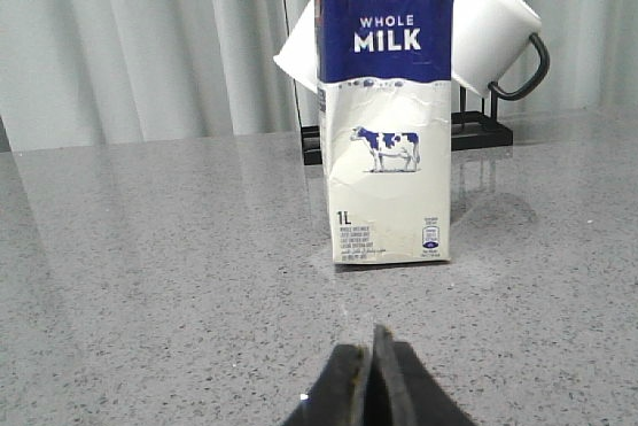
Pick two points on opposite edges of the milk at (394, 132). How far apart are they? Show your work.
Actual size ≈ 7.3 cm
Edge pixels: (320, 132), (450, 132)
Size in pixels = 450 - 320 = 130 px
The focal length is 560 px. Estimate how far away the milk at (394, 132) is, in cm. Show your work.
Distance = focal length * actual size / size in pixels = 560 * 7.3 / 130 = 31.4 cm
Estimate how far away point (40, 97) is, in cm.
71.1
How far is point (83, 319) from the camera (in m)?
0.314
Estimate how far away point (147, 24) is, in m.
0.687
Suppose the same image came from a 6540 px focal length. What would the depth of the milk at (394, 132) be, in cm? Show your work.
Distance = focal length * actual size / size in pixels = 6540 * 7.3 / 130 = 367.2 cm
